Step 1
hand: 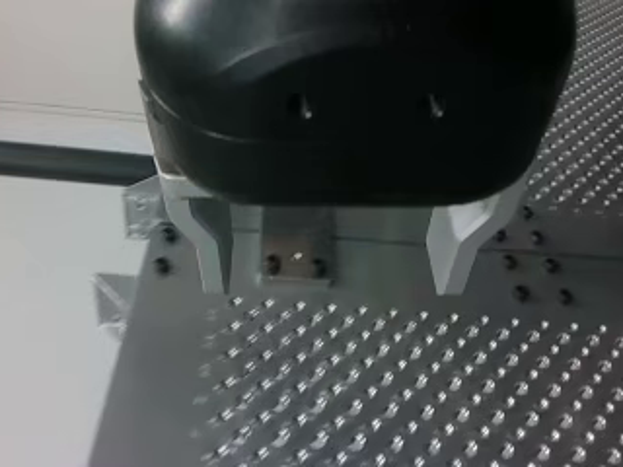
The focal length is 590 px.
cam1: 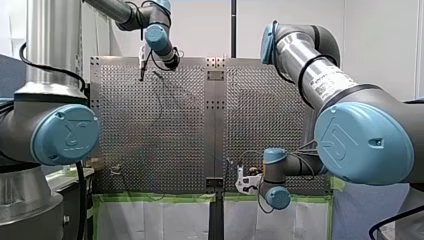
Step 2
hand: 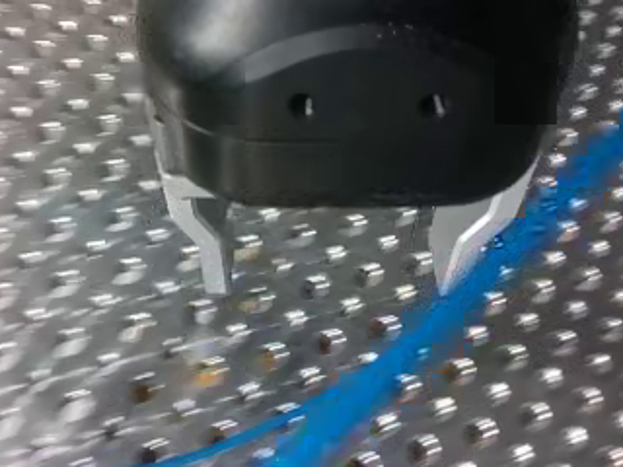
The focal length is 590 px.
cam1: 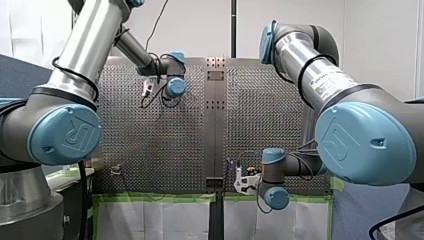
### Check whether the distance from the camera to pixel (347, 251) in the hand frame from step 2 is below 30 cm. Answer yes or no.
Yes

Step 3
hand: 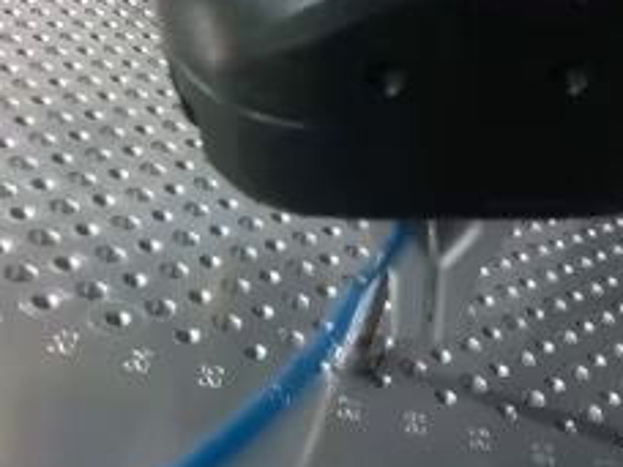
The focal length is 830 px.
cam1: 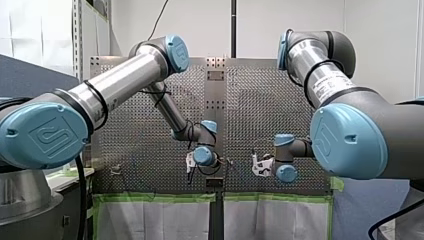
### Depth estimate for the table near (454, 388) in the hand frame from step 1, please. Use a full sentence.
The z-distance from the camera to the table near (454, 388) in the hand frame from step 1 is 34.7 cm.

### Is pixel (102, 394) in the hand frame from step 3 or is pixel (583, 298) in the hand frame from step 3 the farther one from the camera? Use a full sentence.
Depth comparison of pixel (102, 394) in the hand frame from step 3 and pixel (583, 298) in the hand frame from step 3: the farther is pixel (583, 298) in the hand frame from step 3.

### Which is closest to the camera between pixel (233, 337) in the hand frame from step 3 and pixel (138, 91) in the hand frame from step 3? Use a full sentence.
When pixel (233, 337) in the hand frame from step 3 and pixel (138, 91) in the hand frame from step 3 are compared by distance to the camera, the closer is pixel (233, 337) in the hand frame from step 3.

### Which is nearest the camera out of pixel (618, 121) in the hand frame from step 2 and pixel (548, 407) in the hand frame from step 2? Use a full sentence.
Between pixel (548, 407) in the hand frame from step 2 and pixel (618, 121) in the hand frame from step 2, the nearer to the camera turns out to be pixel (548, 407) in the hand frame from step 2.

